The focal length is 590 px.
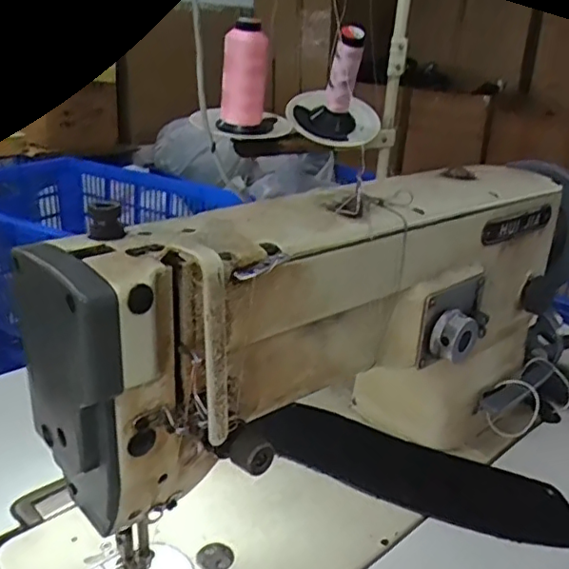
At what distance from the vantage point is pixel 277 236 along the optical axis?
327 mm

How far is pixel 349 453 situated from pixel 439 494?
79 mm

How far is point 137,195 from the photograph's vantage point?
5.170 ft

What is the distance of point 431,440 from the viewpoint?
0.532 meters

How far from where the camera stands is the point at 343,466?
49.3 centimetres

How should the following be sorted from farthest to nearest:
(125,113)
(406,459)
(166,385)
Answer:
(125,113), (406,459), (166,385)

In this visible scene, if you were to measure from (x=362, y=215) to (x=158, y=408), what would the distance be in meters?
0.170

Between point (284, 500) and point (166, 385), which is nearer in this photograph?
point (166, 385)

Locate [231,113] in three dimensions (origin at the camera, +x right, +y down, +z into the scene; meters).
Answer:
(-0.063, -0.205, 0.711)

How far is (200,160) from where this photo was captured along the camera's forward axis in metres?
2.394

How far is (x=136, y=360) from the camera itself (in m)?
0.269

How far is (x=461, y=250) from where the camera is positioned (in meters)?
0.433

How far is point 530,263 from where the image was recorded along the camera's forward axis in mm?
516

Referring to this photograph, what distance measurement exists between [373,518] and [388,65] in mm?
598

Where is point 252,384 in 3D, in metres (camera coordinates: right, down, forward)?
(-0.018, 0.057, 0.338)

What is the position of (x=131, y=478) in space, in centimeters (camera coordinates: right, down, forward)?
(-7.8, 9.8, 30.1)

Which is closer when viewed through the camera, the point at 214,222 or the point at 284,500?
the point at 214,222

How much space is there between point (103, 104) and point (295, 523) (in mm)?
2082

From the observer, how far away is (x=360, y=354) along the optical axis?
41.0 cm

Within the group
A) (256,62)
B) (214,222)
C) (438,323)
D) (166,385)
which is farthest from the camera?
(256,62)

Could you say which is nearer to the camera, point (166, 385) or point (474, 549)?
point (166, 385)

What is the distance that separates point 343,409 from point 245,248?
32.5cm

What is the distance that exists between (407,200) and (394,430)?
0.793 ft
